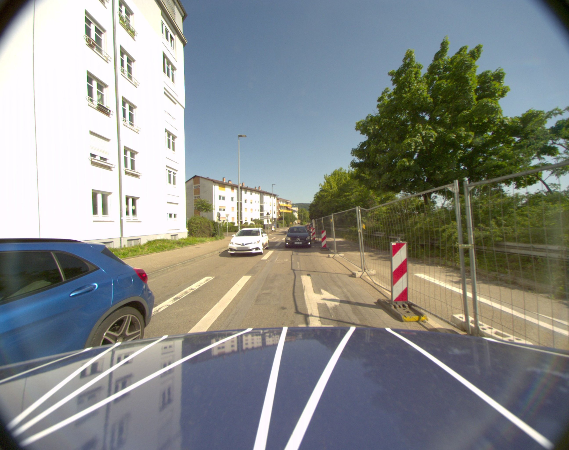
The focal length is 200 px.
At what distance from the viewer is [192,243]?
15269 mm

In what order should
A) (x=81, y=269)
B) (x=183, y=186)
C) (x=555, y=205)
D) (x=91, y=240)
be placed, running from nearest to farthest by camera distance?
(x=81, y=269) < (x=555, y=205) < (x=91, y=240) < (x=183, y=186)

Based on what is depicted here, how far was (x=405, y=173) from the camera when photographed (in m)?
9.75

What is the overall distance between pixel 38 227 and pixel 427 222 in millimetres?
15614

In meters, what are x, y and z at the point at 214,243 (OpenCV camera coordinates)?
(-6.33, 1.41, 17.83)

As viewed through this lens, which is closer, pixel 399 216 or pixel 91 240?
pixel 91 240

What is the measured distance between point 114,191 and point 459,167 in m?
18.2

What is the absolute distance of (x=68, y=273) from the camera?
193 centimetres

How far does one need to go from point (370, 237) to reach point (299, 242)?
20.6 feet

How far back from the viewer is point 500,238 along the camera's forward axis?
598 cm

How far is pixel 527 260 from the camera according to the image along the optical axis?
5244mm

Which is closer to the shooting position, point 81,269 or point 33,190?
point 81,269

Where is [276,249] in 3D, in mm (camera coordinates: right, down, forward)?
(-649, 1516, 13532)

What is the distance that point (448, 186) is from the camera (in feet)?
35.5

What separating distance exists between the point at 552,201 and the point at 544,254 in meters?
2.80

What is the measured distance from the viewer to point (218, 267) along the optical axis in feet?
27.4

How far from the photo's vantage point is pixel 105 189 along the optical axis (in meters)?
10.3

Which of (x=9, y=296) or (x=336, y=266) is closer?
(x=9, y=296)

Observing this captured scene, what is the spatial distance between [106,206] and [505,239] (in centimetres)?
1689

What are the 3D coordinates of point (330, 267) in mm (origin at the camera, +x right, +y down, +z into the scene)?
(1745, 1570, 7860)

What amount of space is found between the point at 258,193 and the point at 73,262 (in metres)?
67.5

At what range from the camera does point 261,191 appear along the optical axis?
2745 inches

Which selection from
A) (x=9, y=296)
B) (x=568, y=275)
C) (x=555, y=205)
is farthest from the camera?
(x=555, y=205)
